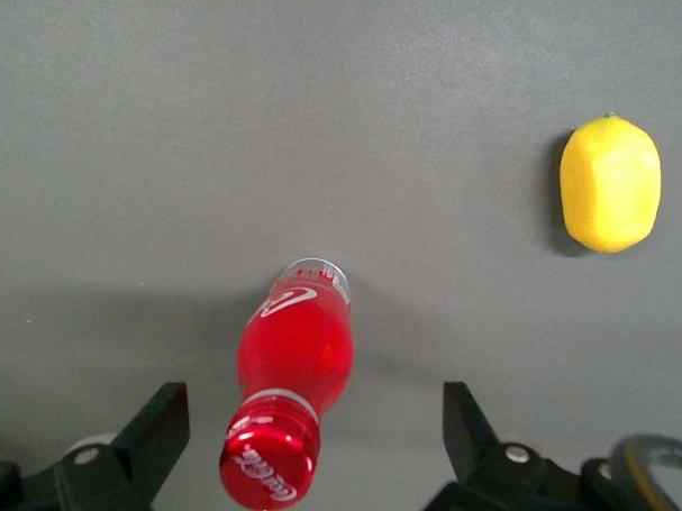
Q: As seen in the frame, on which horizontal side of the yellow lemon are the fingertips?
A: left
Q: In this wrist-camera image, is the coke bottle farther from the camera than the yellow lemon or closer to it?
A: closer
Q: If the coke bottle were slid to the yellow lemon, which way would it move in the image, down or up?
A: up
